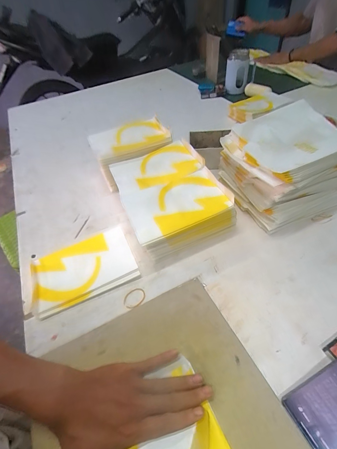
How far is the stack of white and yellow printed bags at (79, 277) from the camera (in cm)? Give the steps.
Endpoints: (32, 291), (131, 249)
Actual size ≈ 19.7 cm
Size in the image = √((131 - 32)² + (291 - 249)²) = 108 px
Focal length ≈ 230 px
Distance = focal length · actual size / size in the image = 230 · 19.7 / 108 = 42.0 cm
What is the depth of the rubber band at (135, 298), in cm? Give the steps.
Endpoints: (123, 304), (145, 293)
Actual size ≈ 4.1 cm
Size in the image = √((145 - 123)² + (304 - 293)²) = 25 px
Distance = focal length · actual size / size in the image = 230 · 4.1 / 25 = 37.7 cm
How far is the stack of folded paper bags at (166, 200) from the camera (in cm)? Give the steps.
Endpoints: (155, 150), (196, 242)
Actual size ≈ 20.8 cm
Size in the image = √((196 - 155)² + (242 - 150)²) = 101 px
Distance = focal length · actual size / size in the image = 230 · 20.8 / 101 = 47.4 cm
